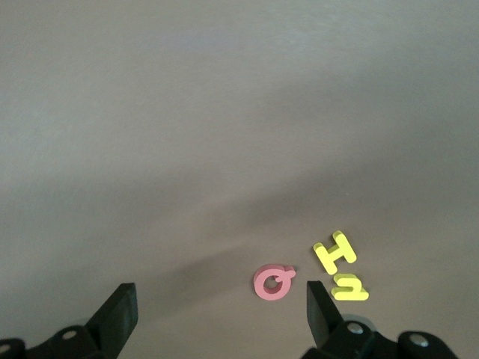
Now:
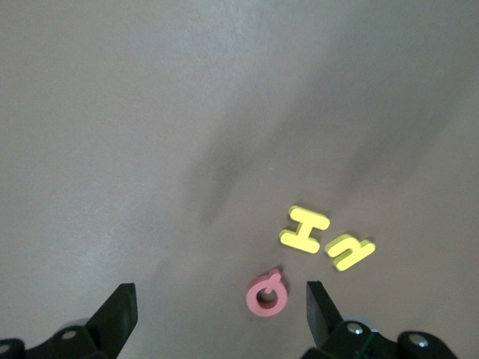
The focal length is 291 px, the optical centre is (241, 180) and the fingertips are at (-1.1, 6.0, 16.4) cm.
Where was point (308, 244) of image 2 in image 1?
[330, 265]
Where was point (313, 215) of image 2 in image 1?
[350, 247]
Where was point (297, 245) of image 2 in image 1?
[323, 261]
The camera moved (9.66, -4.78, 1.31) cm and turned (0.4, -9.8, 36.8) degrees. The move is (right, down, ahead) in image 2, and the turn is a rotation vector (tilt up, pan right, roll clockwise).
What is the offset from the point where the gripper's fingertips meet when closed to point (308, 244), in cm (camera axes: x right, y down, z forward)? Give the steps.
Same point in image 1: (330, 265)
Lens distortion: small
With the camera's turn undone = (330, 265) rotated by (-0.4, 9.8, -36.8) degrees = (423, 182)
Shift in x = 423 − 308 = 115 px
Pixels from centre = 423 − 241 = 182 px
Depth = (focal length × move right − pixels from centre × move ahead) / shift = (291 × 9.66 − 182 × 1.31) / 115 = (2811.06 − 238.42) / 115 = 2572.64 / 115 = 22.4 cm
Right of the camera = (x − centre x) × depth / focal length = (308 − 241) × 22.4 / 291 = 5.2 cm
Down from the camera = (y − centre y) × depth / focal length = (244 − 180) × 22.4 / 291 = 4.9 cm
From the fingertips = (right, down, depth) − fingertips = (5.2, 4.9, 22.4) − (-1.1, 6.0, 16.4) = (6.3, -1.1, 6.0) cm
Would the fingertips close on that exact spot? no
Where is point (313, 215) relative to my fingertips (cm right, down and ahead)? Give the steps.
Same point in image 1: (350, 247)
Lens distortion: small
With the camera's turn undone = (350, 247) rotated by (-0.4, 9.8, -36.8) degrees = (430, 153)
Shift in x = 430 − 313 = 117 px
Pixels from centre = 430 − 241 = 189 px
Depth = (focal length × move right − pixels from centre × move ahead) / shift = (291 × 9.66 − 189 × 1.31) / 117 = (2811.06 − 247.59) / 117 = 2563.47 / 117 = 21.9 cm
Right of the camera = (x − centre x) × depth / focal length = (313 − 241) × 21.9 / 291 = 5.4 cm
Down from the camera = (y − centre y) × depth / focal length = (215 − 180) × 21.9 / 291 = 2.6 cm
From the fingertips = (right, down, depth) − fingertips = (5.4, 2.6, 21.9) − (-1.1, 6.0, 16.4) = (6.5, -3.4, 5.5) cm
Would the fingertips close on that exact spot? no
